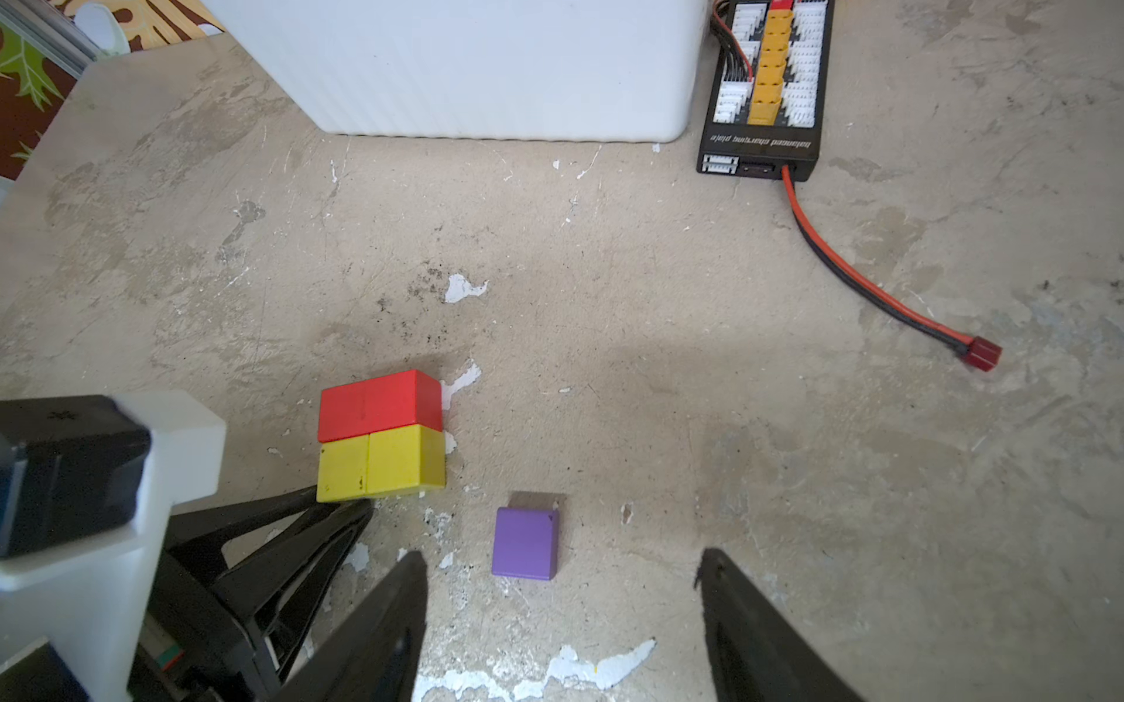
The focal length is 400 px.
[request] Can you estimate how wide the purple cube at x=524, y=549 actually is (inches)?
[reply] approximately 1.3 inches
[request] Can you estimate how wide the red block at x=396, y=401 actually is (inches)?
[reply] approximately 1.1 inches
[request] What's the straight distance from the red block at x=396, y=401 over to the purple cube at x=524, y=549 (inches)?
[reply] approximately 4.0 inches
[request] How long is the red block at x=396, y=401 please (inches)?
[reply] approximately 2.7 inches
